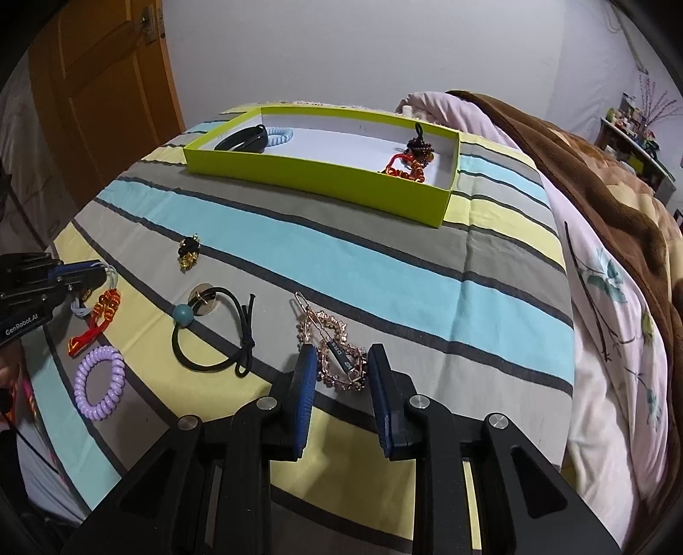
Please compute the straight-line distance between the gold rhinestone hair clip located at [338, 354] and the red-and-black charm located at [412, 159]. Answer in cm. Approx. 20.6 cm
Depth of point [475, 210] from the viewer (cm)? Approx. 19.7 cm
How far does the camera sit from the gold rhinestone hair clip located at [338, 354] (cm)? Approx. 12.5 cm
Estimate the real-world distance between point [453, 302] and point [299, 442]. Answer in cm. Approx. 11.7 cm
How far off is point [272, 278] from point [427, 79] (cm)? Approx. 138.7 cm
